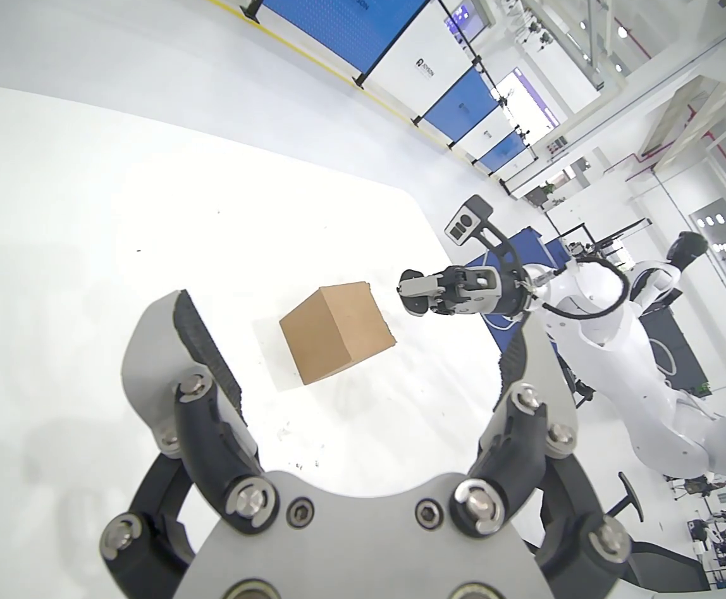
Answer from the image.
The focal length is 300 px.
### What's the camera depth reading for the spot at pixel [176, 98], in centimeters? Roughly is fine. Number only.
136

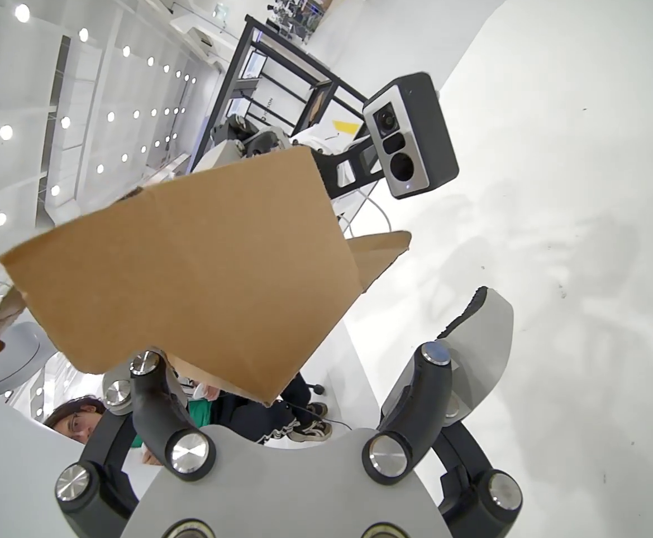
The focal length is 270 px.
### What's the camera depth reading for the spot at pixel [499, 332], in centimeters? Roughly is fine. Number only.
8

